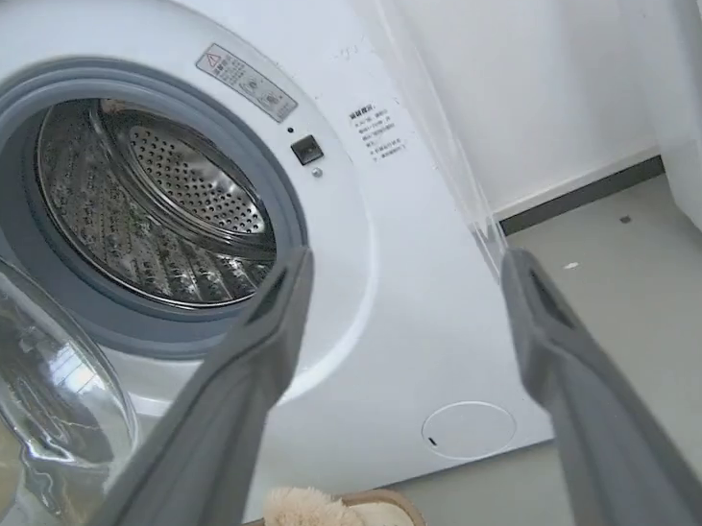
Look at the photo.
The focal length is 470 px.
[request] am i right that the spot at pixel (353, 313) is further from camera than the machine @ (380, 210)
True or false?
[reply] True
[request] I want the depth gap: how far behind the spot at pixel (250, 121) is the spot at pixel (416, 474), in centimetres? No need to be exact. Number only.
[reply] 25
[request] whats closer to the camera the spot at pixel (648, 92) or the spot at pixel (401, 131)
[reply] spot at pixel (401, 131)
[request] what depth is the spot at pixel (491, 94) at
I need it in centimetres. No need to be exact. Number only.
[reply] 83
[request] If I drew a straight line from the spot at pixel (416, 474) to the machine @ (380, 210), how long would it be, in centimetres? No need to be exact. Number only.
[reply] 42
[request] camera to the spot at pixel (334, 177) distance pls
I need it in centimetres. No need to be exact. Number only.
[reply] 43
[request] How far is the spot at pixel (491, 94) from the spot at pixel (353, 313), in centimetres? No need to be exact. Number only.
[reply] 54
